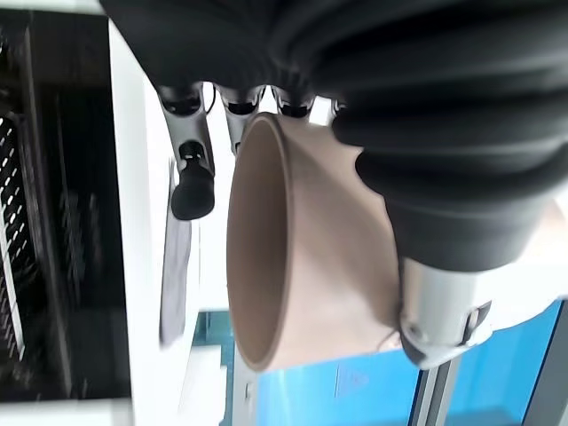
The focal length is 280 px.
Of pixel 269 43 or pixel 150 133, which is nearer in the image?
pixel 269 43

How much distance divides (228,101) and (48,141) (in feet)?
1.256

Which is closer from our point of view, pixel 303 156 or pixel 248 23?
pixel 248 23

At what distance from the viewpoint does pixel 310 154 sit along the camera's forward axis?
89 mm

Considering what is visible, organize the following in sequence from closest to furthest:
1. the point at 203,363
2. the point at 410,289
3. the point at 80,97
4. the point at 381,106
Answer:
the point at 381,106, the point at 410,289, the point at 80,97, the point at 203,363

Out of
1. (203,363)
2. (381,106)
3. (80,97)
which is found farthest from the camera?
(203,363)

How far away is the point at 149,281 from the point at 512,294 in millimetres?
411

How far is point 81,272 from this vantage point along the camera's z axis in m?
0.417

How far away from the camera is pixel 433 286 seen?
0.225 ft

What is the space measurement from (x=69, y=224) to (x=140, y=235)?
0.113 metres

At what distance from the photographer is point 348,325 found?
3.43 inches

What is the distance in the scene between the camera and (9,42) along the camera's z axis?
1.105ft

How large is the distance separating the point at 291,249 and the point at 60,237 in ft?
1.507

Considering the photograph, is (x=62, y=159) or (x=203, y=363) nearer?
(x=62, y=159)

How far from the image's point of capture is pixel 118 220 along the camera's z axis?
1.311 feet

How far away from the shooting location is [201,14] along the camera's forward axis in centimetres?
6.0

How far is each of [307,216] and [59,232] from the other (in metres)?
0.460

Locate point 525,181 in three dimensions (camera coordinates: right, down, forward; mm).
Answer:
(41, -9, 48)

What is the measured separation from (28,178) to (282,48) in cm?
47.7

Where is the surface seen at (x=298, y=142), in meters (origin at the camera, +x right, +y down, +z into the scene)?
(0.003, -0.029, 0.092)

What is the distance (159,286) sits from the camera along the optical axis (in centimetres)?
41.5

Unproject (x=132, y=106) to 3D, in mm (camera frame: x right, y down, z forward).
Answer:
(-191, -153, 342)

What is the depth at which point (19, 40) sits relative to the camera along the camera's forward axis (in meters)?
0.337
